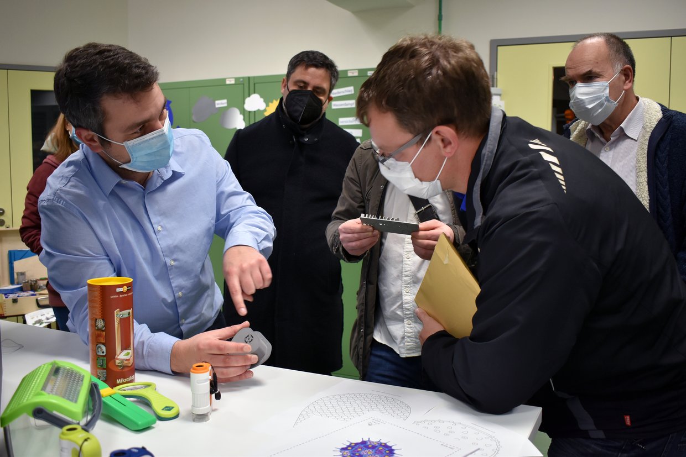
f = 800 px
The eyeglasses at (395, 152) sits 135.4 centimeters from the camera.
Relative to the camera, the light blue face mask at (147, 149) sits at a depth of 152.1 centimeters.
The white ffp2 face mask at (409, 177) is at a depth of 139.4 centimeters.
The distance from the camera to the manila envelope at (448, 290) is 133.2 centimeters.
